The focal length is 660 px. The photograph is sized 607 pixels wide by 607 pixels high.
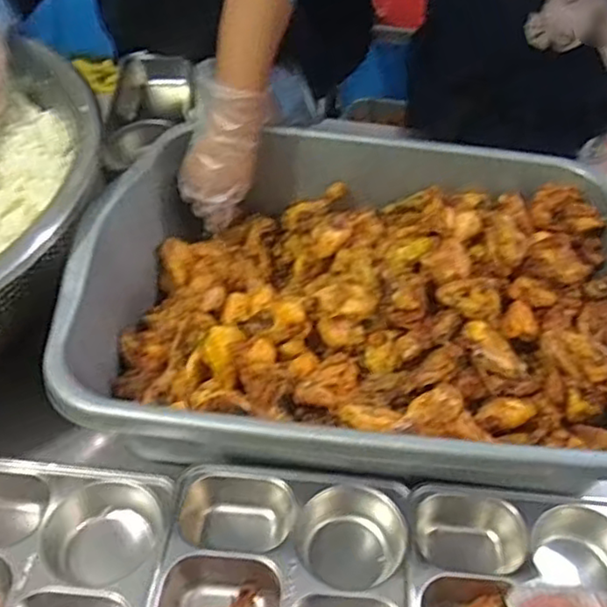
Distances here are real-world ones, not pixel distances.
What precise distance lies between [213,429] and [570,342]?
35.7 centimetres

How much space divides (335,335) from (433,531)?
21.4 cm

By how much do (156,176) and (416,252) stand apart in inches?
12.62

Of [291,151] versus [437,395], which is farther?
[291,151]

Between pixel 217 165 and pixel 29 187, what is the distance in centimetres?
23.0

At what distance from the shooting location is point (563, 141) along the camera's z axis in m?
0.988

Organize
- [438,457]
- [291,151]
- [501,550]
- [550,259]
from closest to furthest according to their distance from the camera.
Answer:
[438,457] < [501,550] < [550,259] < [291,151]

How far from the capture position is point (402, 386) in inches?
26.10

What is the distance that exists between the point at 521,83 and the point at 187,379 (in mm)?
624

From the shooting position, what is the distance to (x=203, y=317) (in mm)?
724

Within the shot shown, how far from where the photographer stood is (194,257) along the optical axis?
84.0 centimetres

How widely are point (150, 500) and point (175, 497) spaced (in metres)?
0.023

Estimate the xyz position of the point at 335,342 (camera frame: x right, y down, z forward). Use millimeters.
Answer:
(35, 41, 690)

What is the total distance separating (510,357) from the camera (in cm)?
67.1

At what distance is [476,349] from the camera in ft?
2.189

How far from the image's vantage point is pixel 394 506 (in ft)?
2.039

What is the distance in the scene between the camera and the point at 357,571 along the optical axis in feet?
2.109

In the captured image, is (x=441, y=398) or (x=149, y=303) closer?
(x=441, y=398)

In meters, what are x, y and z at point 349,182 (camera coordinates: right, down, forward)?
(0.067, -0.166, 0.908)

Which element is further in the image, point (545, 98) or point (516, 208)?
point (545, 98)

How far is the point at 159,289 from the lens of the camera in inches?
32.31

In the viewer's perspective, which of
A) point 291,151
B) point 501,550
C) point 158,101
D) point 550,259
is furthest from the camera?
point 158,101

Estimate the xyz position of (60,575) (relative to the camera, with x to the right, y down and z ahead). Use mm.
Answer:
(-207, 236, 596)
